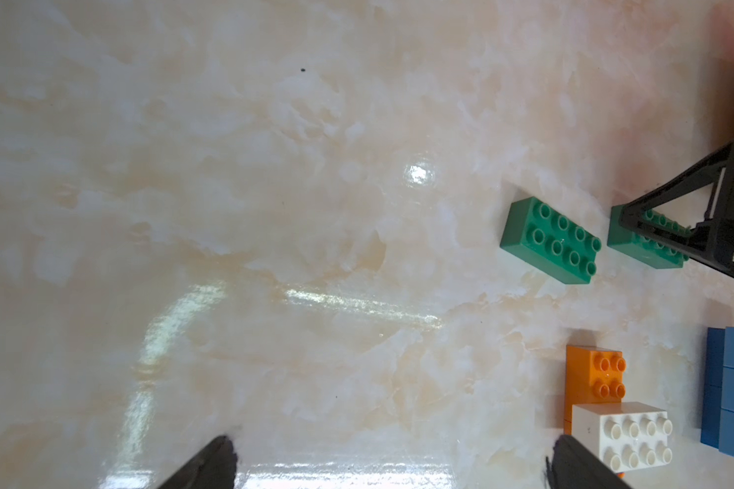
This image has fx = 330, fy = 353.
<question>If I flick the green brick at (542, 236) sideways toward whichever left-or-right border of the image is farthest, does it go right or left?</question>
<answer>left</answer>
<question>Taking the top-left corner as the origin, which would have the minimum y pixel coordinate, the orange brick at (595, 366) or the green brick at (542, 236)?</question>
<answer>the green brick</answer>
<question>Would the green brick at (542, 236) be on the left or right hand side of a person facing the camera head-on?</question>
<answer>left</answer>
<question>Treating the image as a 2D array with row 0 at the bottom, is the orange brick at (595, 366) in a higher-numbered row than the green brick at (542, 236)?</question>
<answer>no</answer>
